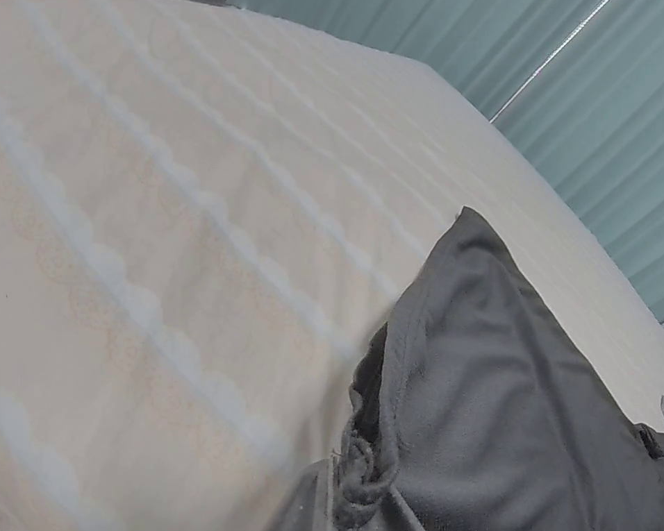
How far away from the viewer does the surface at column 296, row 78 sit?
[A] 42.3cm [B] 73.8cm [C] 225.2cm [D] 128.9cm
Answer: [A]
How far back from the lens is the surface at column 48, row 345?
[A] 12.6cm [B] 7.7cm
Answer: [A]
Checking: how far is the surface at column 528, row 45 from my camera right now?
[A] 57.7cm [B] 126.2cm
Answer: [B]
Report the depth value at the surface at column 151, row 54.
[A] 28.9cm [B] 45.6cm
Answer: [A]
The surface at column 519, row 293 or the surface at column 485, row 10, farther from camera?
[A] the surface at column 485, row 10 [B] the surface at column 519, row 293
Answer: [A]
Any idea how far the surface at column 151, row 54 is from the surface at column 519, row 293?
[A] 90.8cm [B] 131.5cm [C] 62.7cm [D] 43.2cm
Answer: [D]
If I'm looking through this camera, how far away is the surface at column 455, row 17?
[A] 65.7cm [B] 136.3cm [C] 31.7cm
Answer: [B]
